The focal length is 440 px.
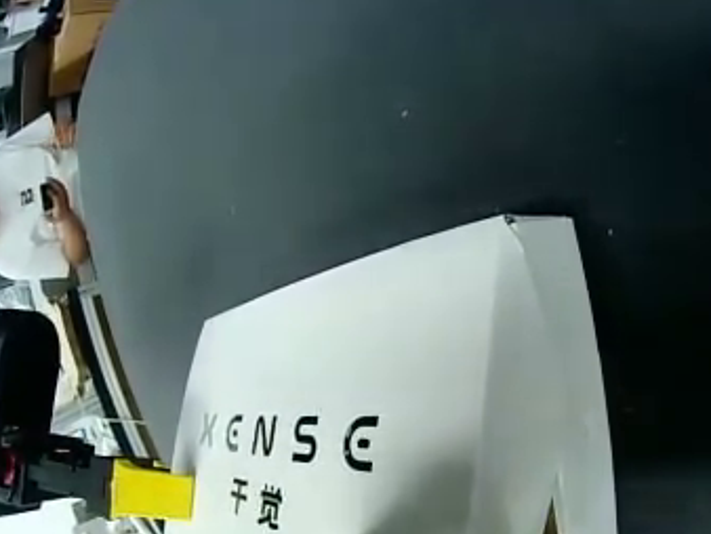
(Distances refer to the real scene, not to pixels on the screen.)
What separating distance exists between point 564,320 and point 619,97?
75 mm

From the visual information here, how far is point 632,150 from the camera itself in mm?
114

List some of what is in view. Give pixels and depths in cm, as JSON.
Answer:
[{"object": "white box", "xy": [390, 423], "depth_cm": 11.7}]

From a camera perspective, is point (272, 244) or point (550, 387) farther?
point (272, 244)

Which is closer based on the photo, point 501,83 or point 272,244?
point 501,83

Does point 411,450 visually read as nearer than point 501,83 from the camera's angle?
Yes

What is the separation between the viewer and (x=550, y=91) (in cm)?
13.0

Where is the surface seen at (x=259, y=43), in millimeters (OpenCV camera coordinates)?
(-59, -135, 235)

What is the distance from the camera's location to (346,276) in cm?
15.4

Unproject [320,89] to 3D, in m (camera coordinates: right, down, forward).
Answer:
(-0.019, -0.088, 0.206)

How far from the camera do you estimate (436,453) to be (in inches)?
4.00

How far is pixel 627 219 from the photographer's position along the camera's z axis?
0.119 meters

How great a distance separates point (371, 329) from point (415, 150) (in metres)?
0.079

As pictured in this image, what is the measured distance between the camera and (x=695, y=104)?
3.81 inches

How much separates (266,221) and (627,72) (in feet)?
0.650

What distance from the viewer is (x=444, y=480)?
9.7cm

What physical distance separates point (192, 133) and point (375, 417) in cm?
26.9

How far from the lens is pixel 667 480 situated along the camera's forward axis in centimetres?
11.3
